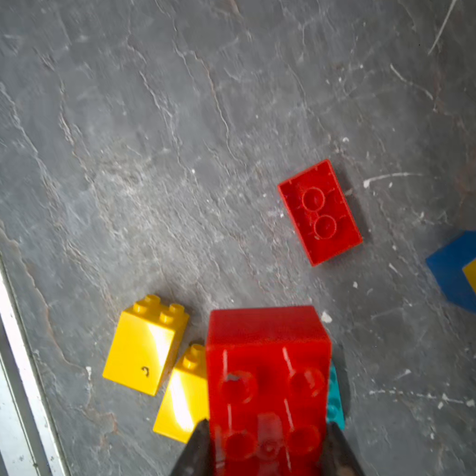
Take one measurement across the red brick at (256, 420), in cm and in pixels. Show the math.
Actual size ~ 3.0 cm
Opposite edges: (209, 420), (326, 420)
Apparent size = 326 - 209 = 117 px
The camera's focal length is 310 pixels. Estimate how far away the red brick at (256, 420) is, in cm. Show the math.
Distance from the camera = focal length * actual size / apparent size = 310 * 3.0 / 117 = 7.9 cm
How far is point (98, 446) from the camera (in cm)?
21.2
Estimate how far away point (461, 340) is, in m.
0.20
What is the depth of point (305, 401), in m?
0.08
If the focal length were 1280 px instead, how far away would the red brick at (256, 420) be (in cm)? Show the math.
Distance from the camera = focal length * actual size / apparent size = 1280 * 3.0 / 117 = 32.8 cm
